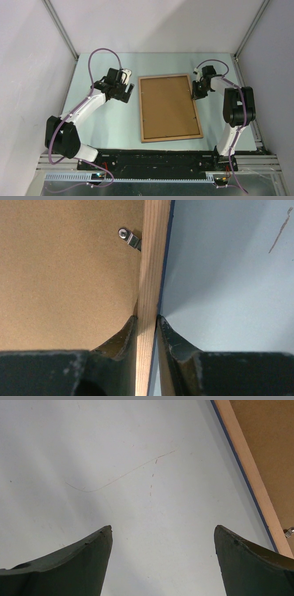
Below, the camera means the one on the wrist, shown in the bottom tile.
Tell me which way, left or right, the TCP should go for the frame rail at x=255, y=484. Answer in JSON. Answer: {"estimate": "right"}
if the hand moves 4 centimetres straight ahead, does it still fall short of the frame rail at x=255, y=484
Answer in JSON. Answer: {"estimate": true}
